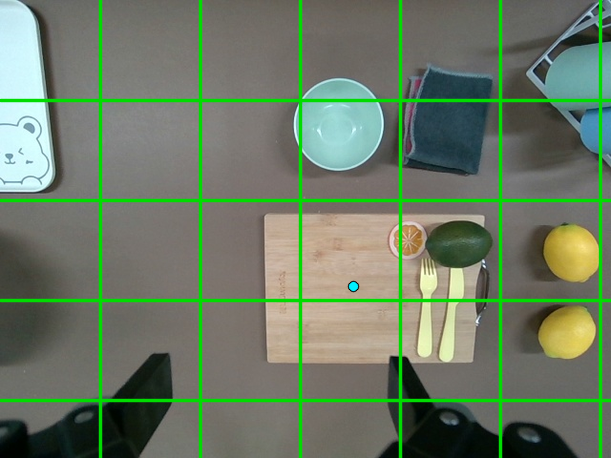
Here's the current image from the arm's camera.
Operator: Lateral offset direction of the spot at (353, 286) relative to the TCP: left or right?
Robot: right
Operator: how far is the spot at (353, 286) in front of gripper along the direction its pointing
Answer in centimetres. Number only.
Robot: 39.6
